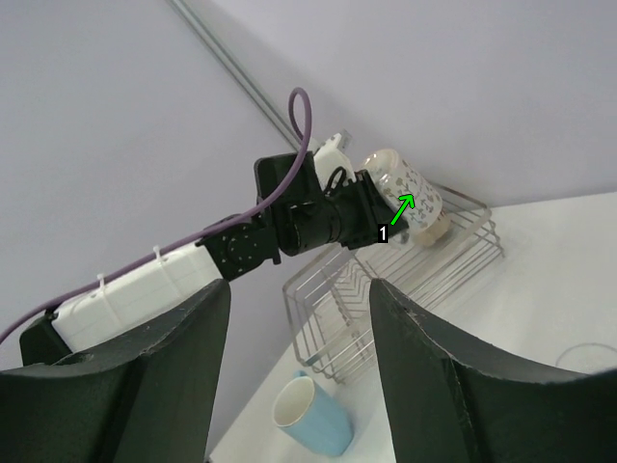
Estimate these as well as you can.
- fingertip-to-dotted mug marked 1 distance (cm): 42.9
